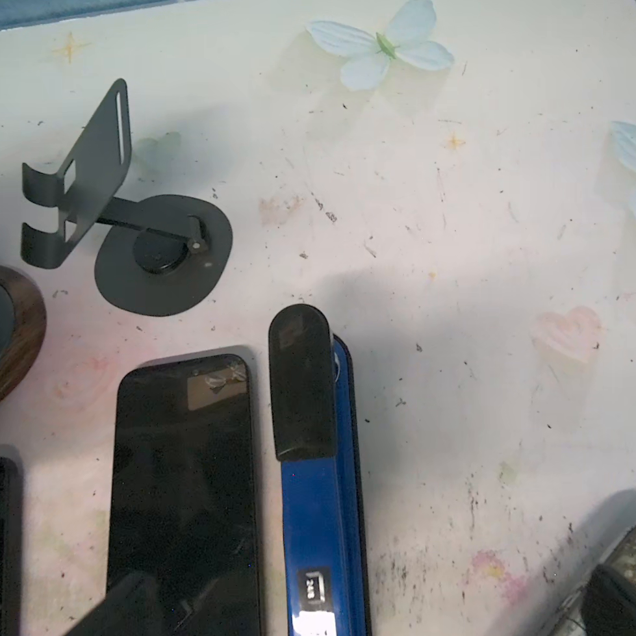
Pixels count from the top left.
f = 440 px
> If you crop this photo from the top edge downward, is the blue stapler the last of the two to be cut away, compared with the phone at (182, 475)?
No.
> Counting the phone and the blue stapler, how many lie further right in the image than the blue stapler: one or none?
None.
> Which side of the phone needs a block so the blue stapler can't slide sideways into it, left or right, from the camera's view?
Right.
